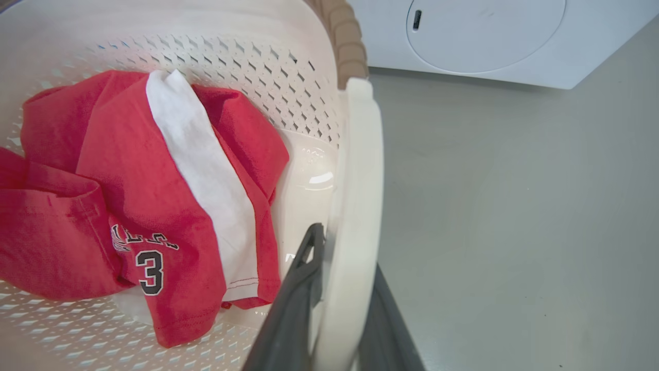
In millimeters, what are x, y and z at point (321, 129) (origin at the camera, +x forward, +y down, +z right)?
(169, -39, -5)

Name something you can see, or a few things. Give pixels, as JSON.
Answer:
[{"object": "white washer", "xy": [489, 35]}]

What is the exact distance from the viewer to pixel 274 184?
183 millimetres

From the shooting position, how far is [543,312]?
191 mm

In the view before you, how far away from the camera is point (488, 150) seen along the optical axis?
218 mm

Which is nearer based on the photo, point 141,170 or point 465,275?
point 141,170

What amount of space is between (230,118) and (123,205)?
9.0cm

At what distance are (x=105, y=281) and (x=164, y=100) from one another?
12.6 centimetres

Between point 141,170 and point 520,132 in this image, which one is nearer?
point 141,170

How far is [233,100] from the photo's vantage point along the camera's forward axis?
0.165 m

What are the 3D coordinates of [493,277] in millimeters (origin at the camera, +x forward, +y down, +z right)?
(203, 75, 135)

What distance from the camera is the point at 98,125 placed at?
0.149 meters

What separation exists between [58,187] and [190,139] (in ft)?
0.308

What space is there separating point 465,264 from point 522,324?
0.061 m

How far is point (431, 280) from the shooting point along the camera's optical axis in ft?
0.698

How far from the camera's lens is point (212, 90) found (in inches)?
6.58

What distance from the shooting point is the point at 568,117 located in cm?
20.8
